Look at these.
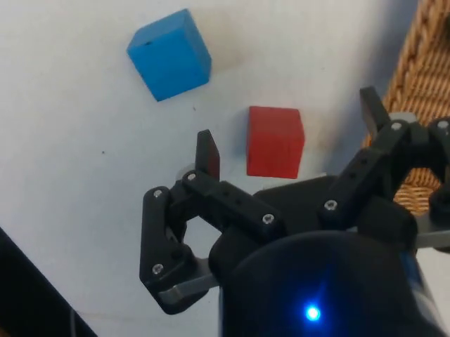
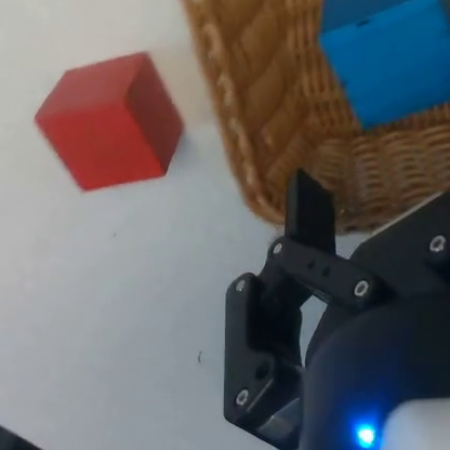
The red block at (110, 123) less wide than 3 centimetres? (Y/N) N
